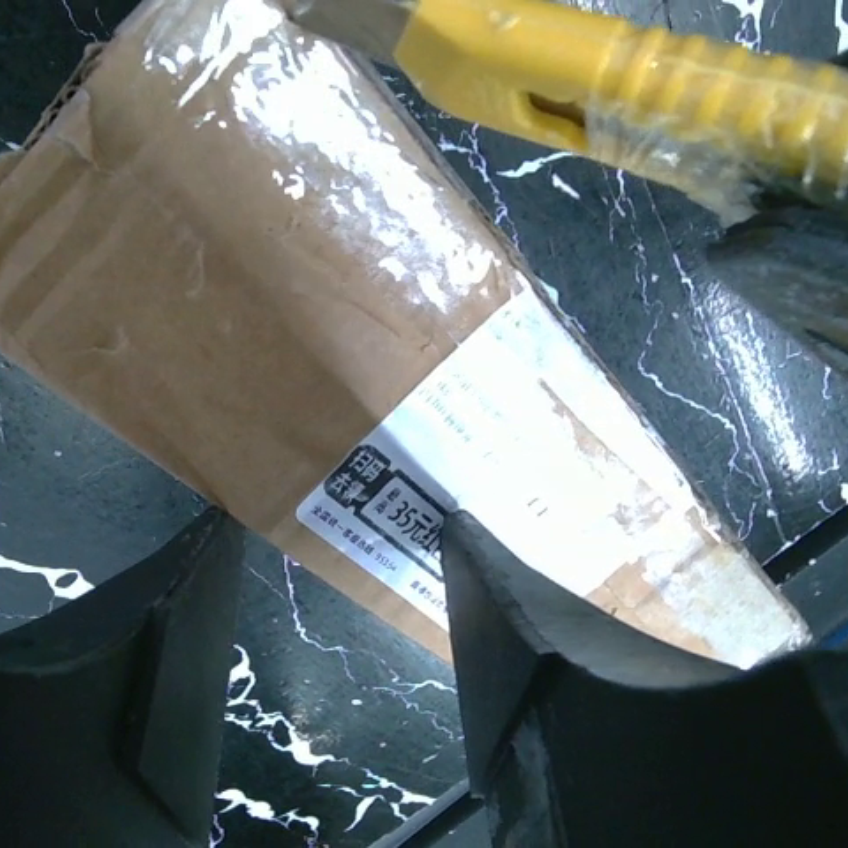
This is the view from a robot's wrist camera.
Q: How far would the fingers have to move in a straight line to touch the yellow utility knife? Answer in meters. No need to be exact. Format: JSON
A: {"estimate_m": 0.10}
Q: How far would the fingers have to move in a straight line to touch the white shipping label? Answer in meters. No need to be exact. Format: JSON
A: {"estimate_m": 0.04}
